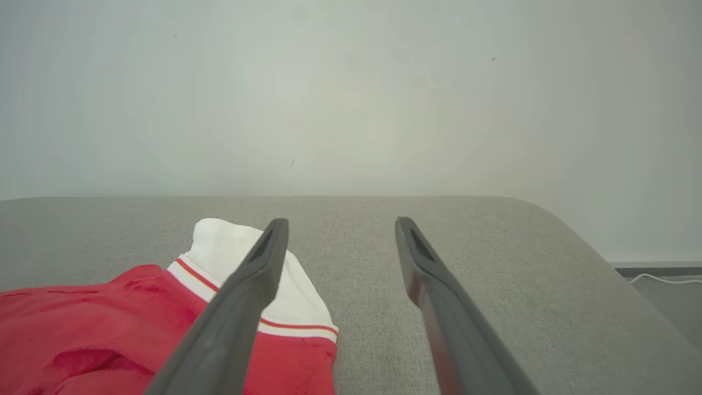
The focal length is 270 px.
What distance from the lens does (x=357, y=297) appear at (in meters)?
0.264

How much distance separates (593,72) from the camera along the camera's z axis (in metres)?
0.435

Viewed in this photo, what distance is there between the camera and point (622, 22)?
1.287 ft

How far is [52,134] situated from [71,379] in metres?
0.698

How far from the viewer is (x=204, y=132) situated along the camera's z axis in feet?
1.767

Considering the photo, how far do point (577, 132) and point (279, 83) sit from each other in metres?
0.557

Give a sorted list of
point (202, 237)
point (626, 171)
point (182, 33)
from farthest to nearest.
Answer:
1. point (626, 171)
2. point (182, 33)
3. point (202, 237)

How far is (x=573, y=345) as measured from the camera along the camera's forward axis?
0.735ft

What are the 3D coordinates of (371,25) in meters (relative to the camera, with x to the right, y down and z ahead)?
(0.033, -0.270, 0.423)

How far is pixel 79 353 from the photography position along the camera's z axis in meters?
0.159

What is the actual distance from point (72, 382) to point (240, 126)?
45.7cm

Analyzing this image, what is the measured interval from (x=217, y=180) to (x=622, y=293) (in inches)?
26.97

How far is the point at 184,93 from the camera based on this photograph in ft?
1.631

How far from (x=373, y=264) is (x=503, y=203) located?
0.266 meters

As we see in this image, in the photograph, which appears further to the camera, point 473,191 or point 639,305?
point 473,191

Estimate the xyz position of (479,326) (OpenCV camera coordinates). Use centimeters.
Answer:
(3.0, 3.0, 6.1)

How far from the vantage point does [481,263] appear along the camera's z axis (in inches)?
12.06

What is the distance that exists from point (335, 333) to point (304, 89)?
407 millimetres

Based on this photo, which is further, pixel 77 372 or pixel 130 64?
pixel 130 64

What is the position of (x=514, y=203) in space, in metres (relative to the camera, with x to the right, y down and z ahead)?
(0.264, 0.013, 0.432)

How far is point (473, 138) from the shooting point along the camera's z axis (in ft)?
1.674

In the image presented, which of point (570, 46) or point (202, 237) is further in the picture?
point (570, 46)

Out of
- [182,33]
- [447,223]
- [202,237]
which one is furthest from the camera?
[182,33]
